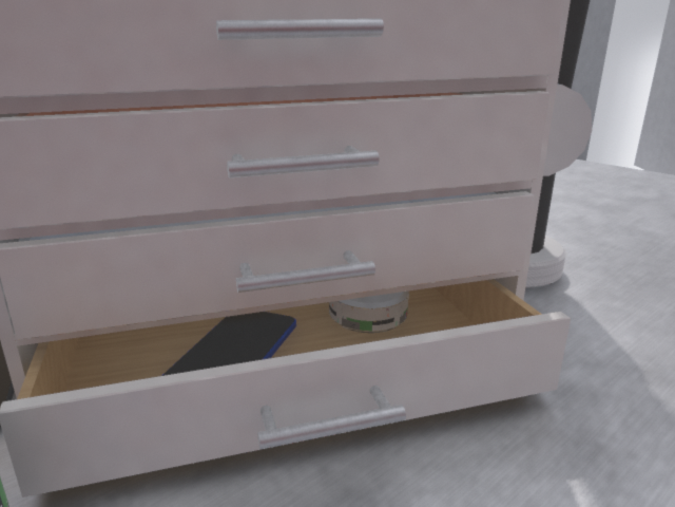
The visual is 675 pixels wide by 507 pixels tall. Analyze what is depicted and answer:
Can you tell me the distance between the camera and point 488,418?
0.45 m

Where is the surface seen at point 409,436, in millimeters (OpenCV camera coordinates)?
(58, 146, 427)

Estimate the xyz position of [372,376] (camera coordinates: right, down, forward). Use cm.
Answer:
(2.6, 9.3, 40.1)

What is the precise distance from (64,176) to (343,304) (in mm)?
291

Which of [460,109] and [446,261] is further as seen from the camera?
[446,261]

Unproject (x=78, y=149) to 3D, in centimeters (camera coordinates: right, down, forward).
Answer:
(-17.1, -6.8, 34.1)

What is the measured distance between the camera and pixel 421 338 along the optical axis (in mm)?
408

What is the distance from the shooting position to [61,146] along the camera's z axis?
33.7 centimetres

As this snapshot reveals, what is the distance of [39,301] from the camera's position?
0.37m

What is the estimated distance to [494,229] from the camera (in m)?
0.47

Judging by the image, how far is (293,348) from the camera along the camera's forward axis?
20.48 inches

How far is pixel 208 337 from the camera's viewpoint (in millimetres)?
521

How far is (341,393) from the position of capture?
398 mm

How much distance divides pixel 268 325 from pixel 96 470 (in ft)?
0.73

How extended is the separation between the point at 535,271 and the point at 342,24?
44.3cm

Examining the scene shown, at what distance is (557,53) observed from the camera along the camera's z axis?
0.43 m

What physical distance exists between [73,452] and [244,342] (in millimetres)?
192

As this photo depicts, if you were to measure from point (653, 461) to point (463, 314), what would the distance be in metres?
0.22

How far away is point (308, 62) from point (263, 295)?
0.586 feet
